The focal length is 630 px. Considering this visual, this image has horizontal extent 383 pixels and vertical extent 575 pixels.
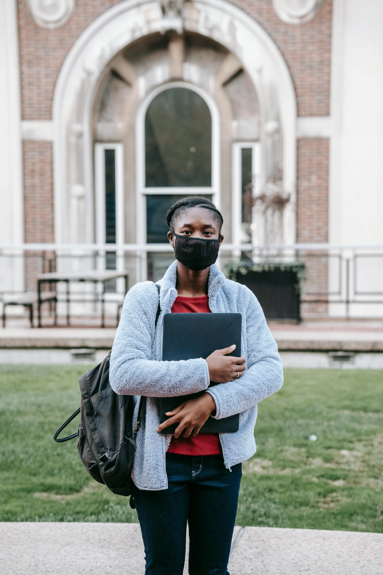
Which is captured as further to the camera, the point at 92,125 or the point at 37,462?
the point at 92,125

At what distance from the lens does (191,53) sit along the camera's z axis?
11.6 metres

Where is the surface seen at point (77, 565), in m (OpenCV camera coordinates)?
(-0.55, 1.34, 3.05)

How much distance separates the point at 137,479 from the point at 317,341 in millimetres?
6108

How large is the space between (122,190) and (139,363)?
1008 cm

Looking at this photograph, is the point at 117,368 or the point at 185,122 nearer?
the point at 117,368

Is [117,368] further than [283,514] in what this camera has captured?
No

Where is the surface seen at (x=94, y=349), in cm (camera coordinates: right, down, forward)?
(-126, 81, 829)

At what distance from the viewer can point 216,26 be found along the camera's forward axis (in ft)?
36.8

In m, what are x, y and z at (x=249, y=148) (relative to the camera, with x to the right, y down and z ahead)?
(1.08, -2.57, 11.73)

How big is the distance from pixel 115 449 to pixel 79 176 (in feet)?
32.3

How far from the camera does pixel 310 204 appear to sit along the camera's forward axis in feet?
36.6

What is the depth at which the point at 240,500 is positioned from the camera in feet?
13.7

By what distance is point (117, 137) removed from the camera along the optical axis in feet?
38.7

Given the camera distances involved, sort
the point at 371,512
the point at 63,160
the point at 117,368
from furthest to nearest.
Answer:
the point at 63,160
the point at 371,512
the point at 117,368

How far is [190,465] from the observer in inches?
83.7

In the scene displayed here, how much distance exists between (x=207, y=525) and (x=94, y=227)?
10.1 m

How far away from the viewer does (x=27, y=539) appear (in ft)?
11.0

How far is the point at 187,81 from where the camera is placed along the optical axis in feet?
38.1

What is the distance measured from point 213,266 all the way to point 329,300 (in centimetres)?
820

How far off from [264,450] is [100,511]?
5.25ft

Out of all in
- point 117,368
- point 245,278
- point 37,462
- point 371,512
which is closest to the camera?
point 117,368

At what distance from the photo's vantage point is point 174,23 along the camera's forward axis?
11.1 m
